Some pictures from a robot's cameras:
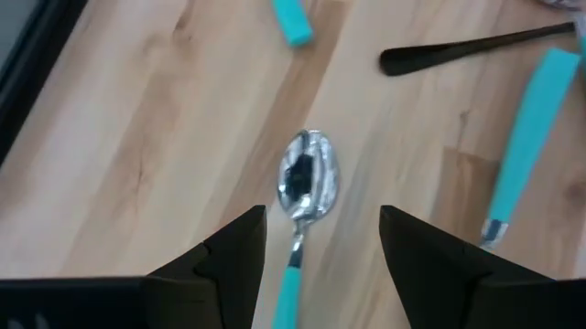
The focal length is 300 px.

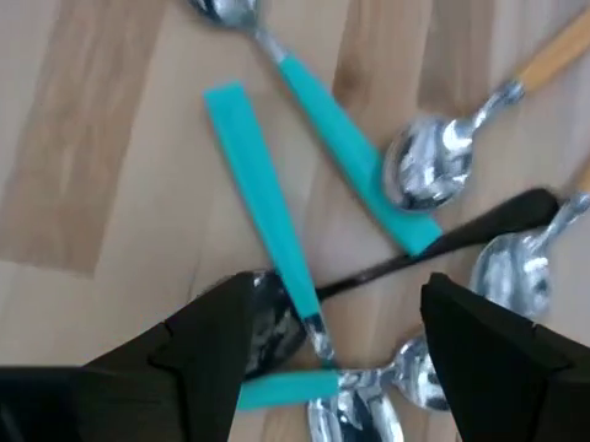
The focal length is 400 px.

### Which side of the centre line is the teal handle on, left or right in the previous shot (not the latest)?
right

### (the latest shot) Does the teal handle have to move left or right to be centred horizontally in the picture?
left

